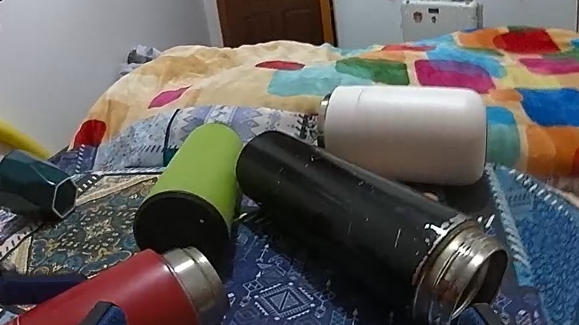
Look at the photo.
If depth keying removed only the more distant of the black flask and the white cup near column 404, row 140, would the white cup near column 404, row 140 disappear from the picture?
Answer:
yes
If a ripple spread out evenly in all directions from the camera, which object would it pass first, the black flask or the white cup near column 404, row 140?
Answer:
the black flask
Which side of the dark teal cup near column 35, row 185 needs a block so the white cup near column 404, row 140 can't slide sideways into it, right or left, from the camera's view?
Answer:
right
If tape were laid horizontally from the left edge of the picture, which would it reach only using more tape, the dark teal cup near column 35, row 185 or the white cup near column 404, row 140?
Answer:
the white cup
In a right-to-left scan of the image, is the green cup near column 188, row 198 met after or before the midpoint?
Answer:
after
If the green cup near column 188, row 198 were put where the dark teal cup near column 35, row 185 is and the dark teal cup near column 35, row 185 where the green cup near column 188, row 198 is, would the dark teal cup near column 35, row 185 be moving away from the camera?
Answer:
no
